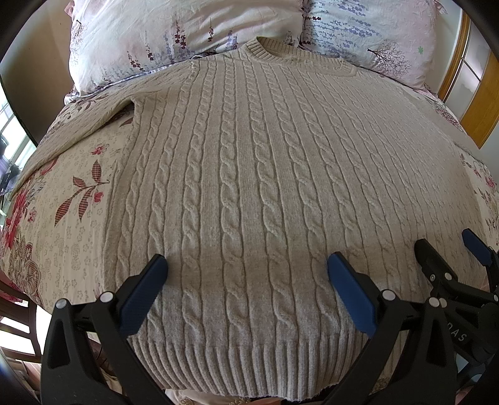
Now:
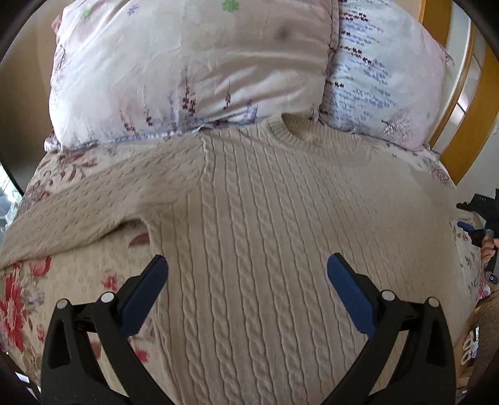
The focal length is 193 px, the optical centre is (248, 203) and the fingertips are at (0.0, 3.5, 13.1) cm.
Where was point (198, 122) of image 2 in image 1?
[190, 54]
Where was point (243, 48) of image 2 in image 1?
out of view
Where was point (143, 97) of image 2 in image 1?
[145, 38]
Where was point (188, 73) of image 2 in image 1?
[177, 17]
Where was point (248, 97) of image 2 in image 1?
[228, 29]
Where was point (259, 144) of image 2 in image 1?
[239, 61]
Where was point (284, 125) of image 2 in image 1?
[262, 47]
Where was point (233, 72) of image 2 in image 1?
[212, 12]
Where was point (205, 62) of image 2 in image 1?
[189, 8]
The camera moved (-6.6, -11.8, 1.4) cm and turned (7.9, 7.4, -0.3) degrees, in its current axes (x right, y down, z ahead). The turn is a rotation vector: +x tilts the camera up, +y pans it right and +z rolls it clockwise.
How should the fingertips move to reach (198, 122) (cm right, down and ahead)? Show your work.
Match in image 1: (190, 54)
Lens distortion: too large to triangulate
Depth by eye ≈ 27.4 cm
Right of the camera ≈ -7.8 cm
Down from the camera ≈ -12.6 cm
From the fingertips = (right, down, depth) − fingertips = (-7.8, -12.6, 27.4) − (0.0, 3.5, 13.1) = (-7.8, -16.1, 14.3) cm
Between the fingers? no
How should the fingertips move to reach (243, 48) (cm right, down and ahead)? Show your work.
Match in image 1: out of view, so can't triangulate
Depth by eye ≈ 19.1 cm
Right of the camera ≈ -0.7 cm
Down from the camera ≈ -20.4 cm
From the fingertips = (right, down, depth) − fingertips = (-0.7, -20.4, 19.1) − (0.0, 3.5, 13.1) = (-0.7, -23.9, 6.0) cm
Between the fingers? no
